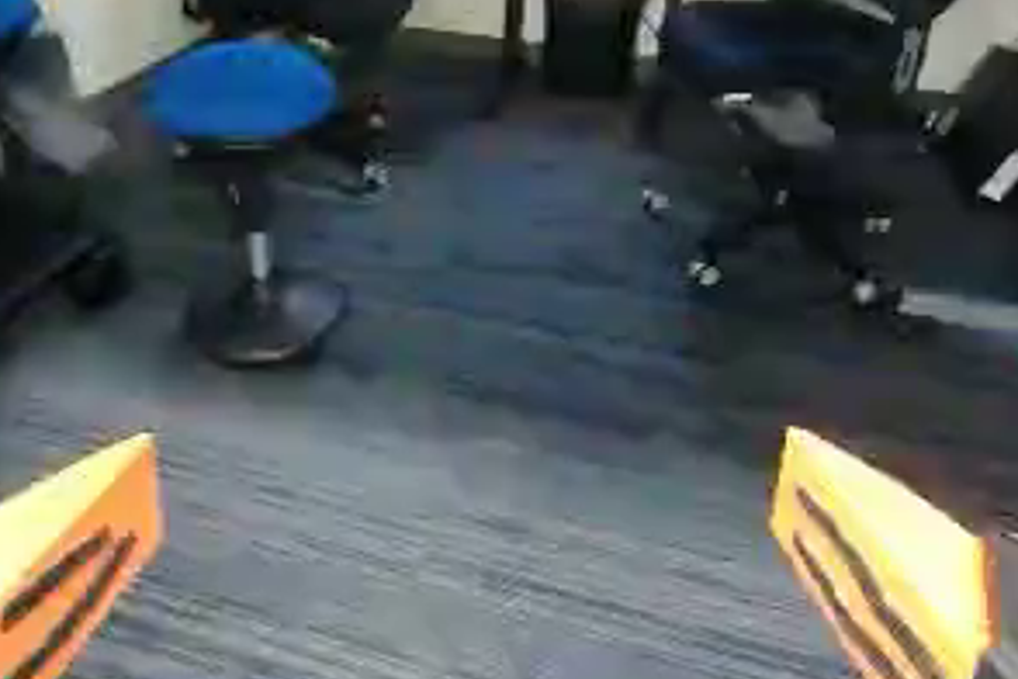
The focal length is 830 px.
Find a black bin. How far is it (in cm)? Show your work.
Position in the image: (593, 5)
Endpoints: (548, 29), (635, 29)
Size in the image = 635 − 548 = 87 px
Actual size ≈ 29.6 cm
Distance from the camera = focal length × actual size ÷ size in the image = 830 × 29.6 ÷ 87 = 282.4 cm
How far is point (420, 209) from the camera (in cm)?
219.1
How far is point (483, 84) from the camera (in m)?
2.98
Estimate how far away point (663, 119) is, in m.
2.74
